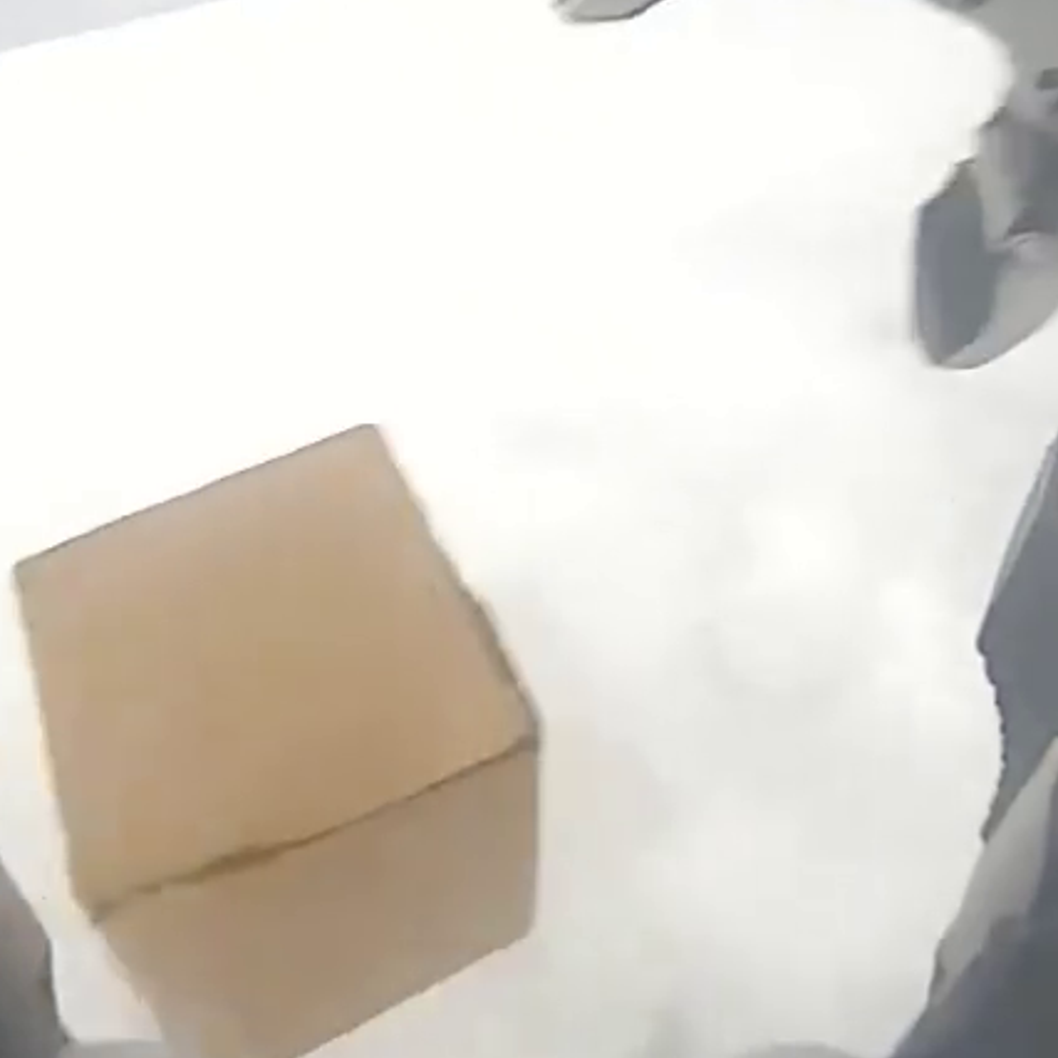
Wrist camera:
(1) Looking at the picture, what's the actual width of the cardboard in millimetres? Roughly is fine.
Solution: 79
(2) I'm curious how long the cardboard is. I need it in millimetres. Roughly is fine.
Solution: 114
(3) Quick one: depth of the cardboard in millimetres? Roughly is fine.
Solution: 202
